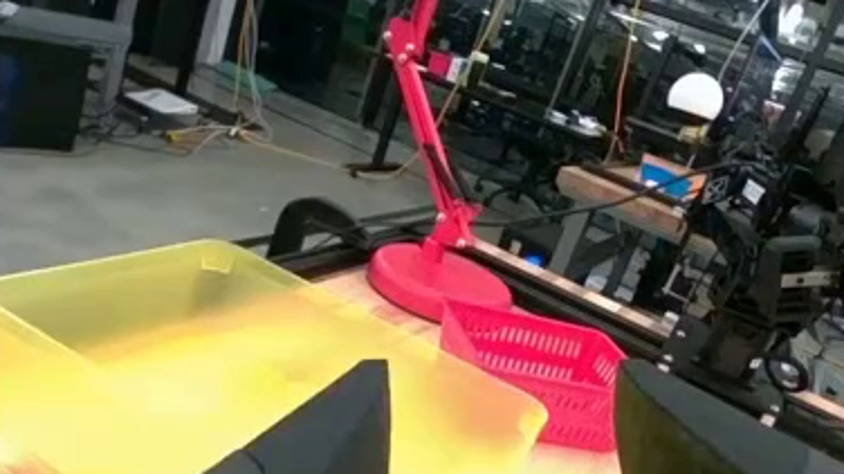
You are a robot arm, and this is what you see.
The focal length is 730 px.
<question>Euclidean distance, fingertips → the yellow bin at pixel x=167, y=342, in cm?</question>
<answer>39.1 centimeters away.</answer>
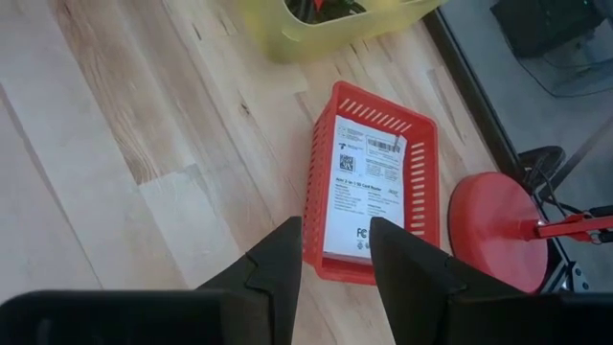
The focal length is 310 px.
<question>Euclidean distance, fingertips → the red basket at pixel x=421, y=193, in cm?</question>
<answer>19.3 centimeters away.</answer>
